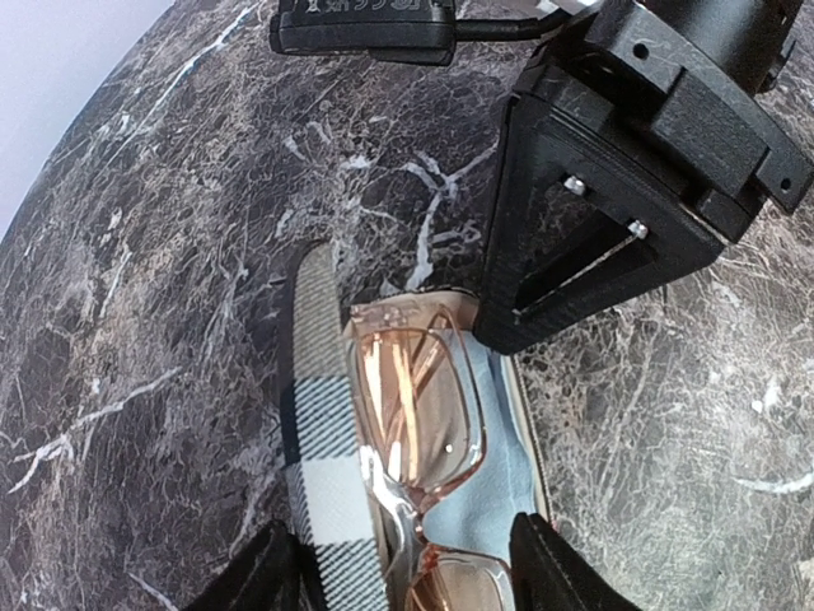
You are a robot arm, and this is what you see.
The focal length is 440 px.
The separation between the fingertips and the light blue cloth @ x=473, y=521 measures 1.4 inches.
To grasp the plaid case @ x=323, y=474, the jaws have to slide left.
